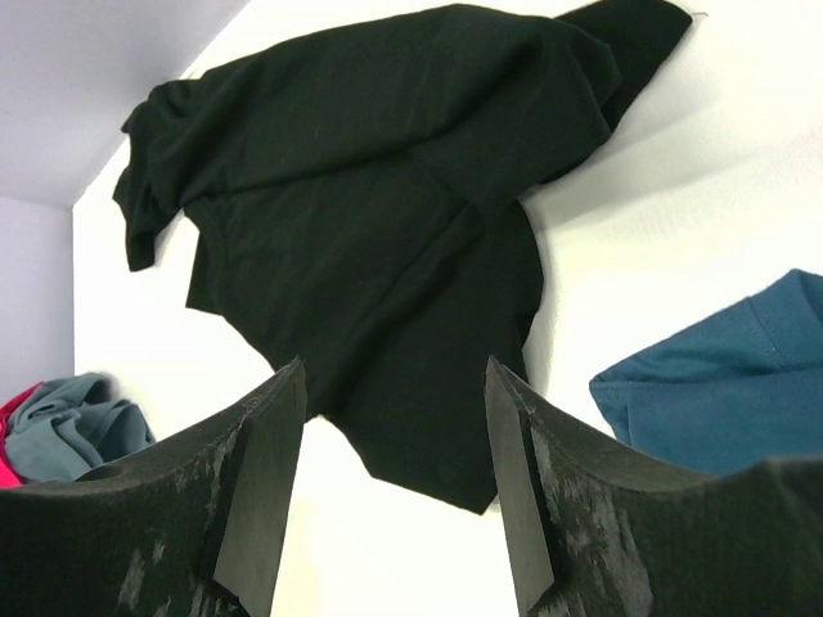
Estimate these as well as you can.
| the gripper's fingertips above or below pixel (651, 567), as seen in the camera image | above |
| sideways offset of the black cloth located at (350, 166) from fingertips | 1.6 inches left |
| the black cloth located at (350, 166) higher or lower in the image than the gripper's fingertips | higher |
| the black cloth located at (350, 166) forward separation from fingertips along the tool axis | 10.0 inches |
